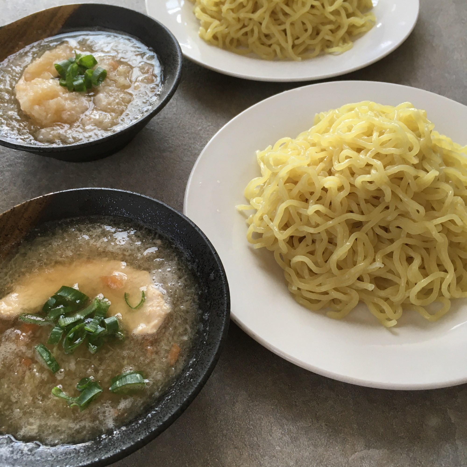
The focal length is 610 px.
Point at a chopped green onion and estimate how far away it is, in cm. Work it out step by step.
Pixel: (79, 72)
Endpoints: (57, 71), (106, 73)
Span in the image = sqrt((106 - 57)**2 + (73 - 71)**2) = 49 px
True span ~ 3.7 cm
Distance = focal length * true span / span in the image = 610 * 3.7 / 49 = 46.1 cm
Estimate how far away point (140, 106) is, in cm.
44.6
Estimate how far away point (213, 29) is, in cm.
52.6
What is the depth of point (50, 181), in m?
0.453
